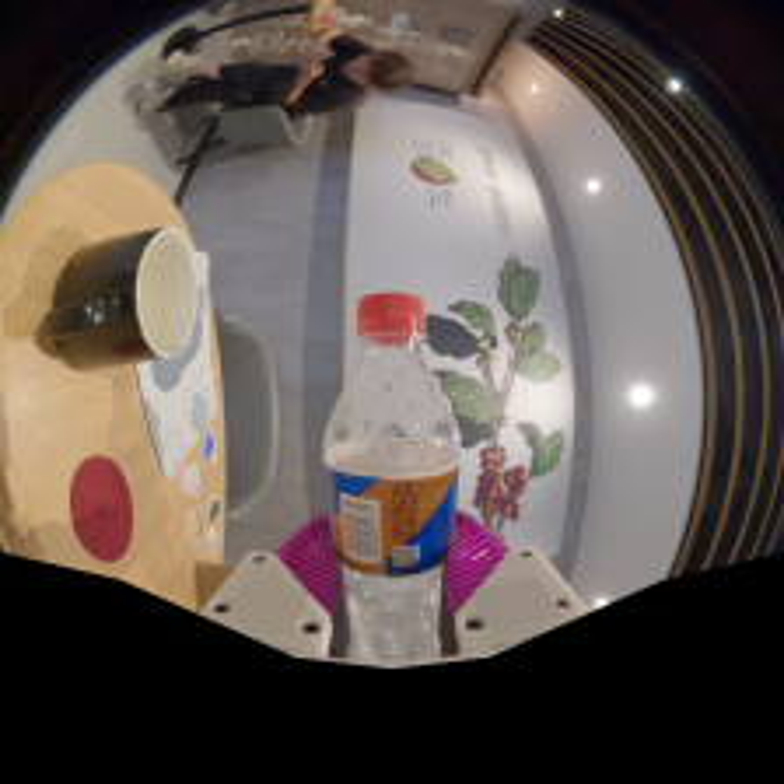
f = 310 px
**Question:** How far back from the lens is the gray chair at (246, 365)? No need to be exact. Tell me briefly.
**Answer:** Estimated at 103cm.

